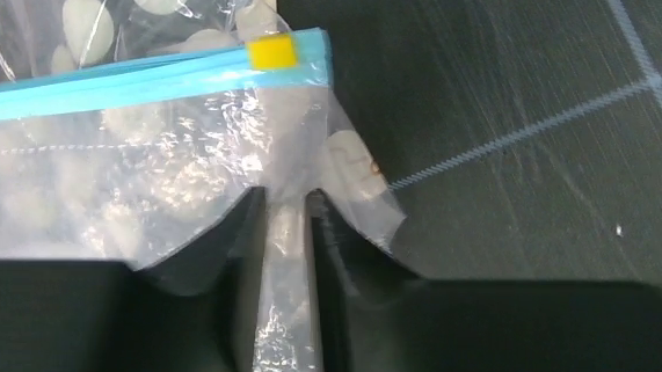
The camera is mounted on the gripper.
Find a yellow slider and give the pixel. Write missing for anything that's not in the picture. (x=271, y=53)
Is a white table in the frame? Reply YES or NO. NO
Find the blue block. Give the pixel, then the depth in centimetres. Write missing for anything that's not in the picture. missing
